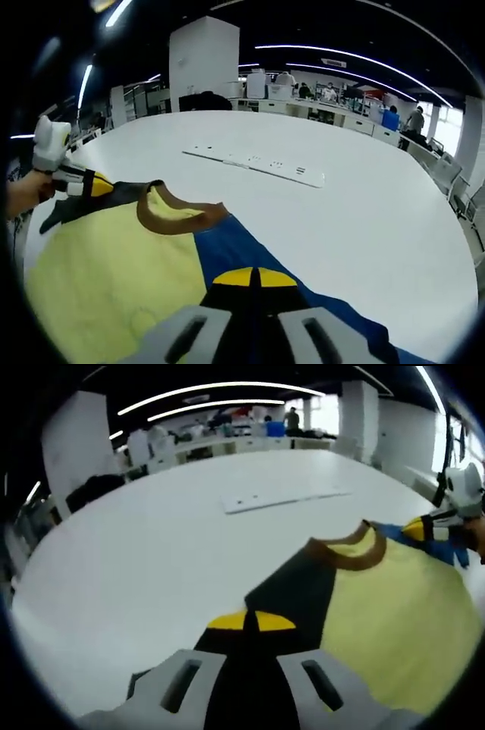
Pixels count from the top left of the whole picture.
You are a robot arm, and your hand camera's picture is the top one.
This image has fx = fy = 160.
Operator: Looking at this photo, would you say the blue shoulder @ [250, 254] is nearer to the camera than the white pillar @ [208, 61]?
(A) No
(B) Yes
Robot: B
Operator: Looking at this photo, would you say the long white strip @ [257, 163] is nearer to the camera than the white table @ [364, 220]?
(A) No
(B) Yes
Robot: A
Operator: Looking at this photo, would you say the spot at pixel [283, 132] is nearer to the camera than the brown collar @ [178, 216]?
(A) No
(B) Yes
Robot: A
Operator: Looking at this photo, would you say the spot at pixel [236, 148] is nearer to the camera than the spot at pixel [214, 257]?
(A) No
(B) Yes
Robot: A
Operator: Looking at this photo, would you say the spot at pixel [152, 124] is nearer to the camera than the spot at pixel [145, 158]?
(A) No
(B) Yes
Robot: A
